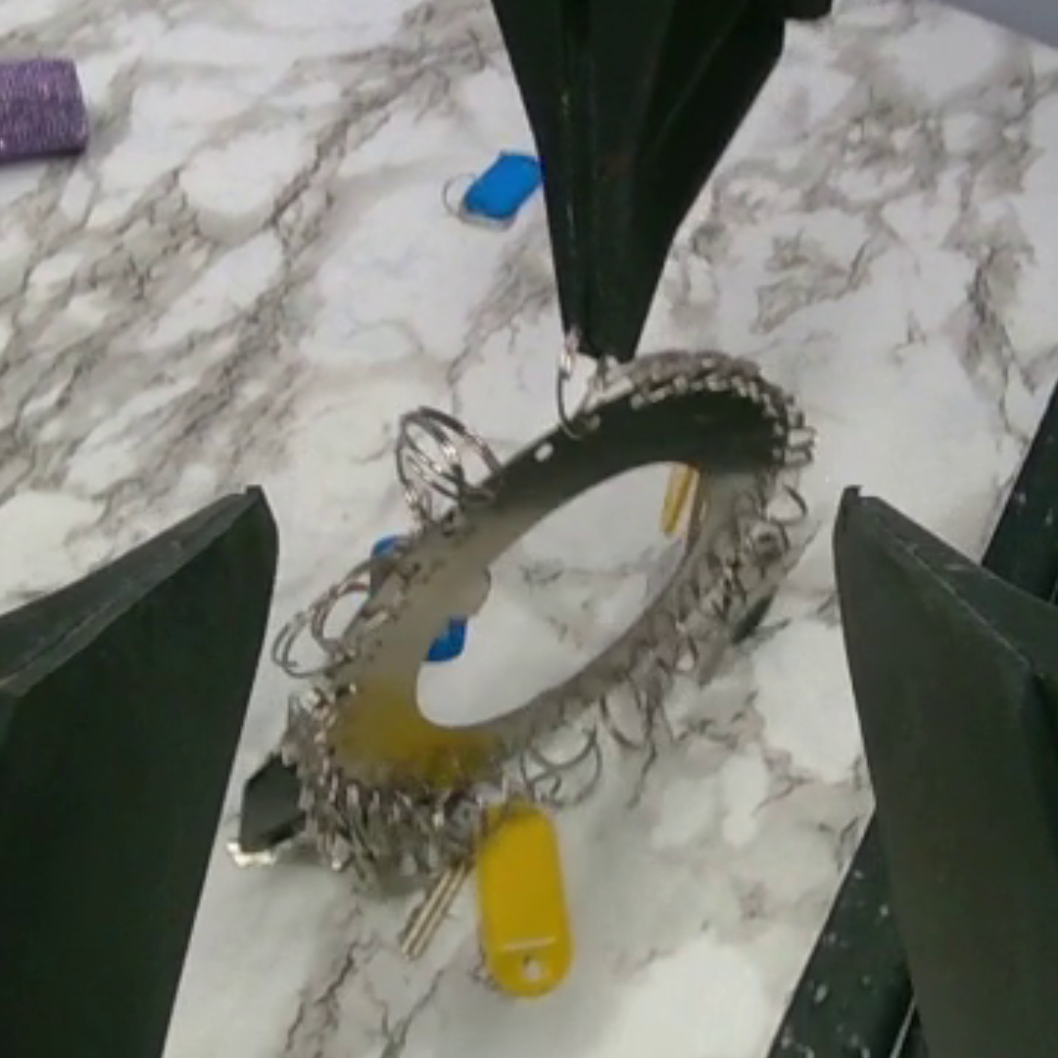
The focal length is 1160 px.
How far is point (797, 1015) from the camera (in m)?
0.294
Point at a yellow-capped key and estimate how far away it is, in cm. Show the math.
Pixel: (518, 859)
Opposite edges: (510, 807), (533, 993)
Span in pixels = sqrt((533 - 510)^2 + (993 - 807)^2) = 187 px
Actual span: about 4.6 cm
Distance = focal length * actual span / span in pixels = 1160 * 4.6 / 187 = 28.5 cm
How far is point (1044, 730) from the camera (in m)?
0.081
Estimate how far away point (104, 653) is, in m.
0.098
